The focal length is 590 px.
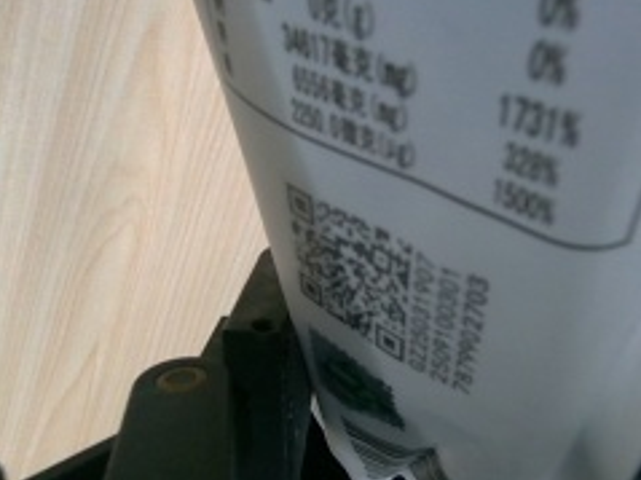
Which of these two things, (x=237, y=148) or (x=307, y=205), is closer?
(x=307, y=205)

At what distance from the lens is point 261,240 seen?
391 millimetres

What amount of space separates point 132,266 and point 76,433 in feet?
0.332

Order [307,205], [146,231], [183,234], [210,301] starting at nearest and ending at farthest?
[307,205] < [146,231] < [183,234] < [210,301]

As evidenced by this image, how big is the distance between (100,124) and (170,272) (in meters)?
0.107

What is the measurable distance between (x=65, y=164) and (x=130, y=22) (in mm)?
57

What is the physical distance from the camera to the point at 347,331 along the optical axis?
7.7cm

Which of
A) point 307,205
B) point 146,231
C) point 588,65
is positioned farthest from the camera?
point 146,231

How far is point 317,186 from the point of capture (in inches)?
2.54

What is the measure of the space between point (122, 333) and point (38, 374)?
0.153 feet

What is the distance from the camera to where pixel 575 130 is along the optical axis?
47 mm

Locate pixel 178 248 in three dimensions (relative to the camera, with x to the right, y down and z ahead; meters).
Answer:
(-0.073, 0.004, 0.312)

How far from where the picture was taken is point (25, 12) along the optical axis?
18.2 centimetres

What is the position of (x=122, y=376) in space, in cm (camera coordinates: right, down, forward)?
(-10.7, 7.5, 32.6)

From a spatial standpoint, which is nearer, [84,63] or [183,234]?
[84,63]

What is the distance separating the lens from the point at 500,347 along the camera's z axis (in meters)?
0.064

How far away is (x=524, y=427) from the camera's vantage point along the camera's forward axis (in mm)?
71

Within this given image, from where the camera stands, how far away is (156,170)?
26.6 cm

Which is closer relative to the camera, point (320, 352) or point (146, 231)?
point (320, 352)

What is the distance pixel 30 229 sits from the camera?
22.4 cm

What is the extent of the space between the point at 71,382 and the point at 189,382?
247mm

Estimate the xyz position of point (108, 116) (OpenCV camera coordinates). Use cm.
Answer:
(-7.9, -4.7, 22.8)
